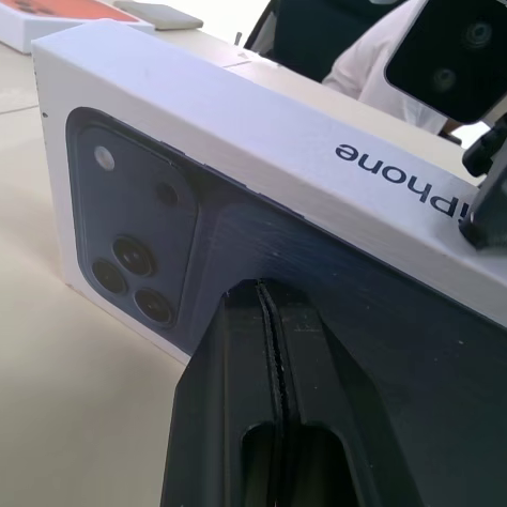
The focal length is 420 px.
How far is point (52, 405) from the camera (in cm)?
12.2
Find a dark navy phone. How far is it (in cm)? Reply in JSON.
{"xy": [170, 232], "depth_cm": 11.0}
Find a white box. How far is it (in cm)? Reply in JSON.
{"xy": [166, 109], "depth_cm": 9.2}
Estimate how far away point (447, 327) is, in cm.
8.3
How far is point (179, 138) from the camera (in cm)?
9.3
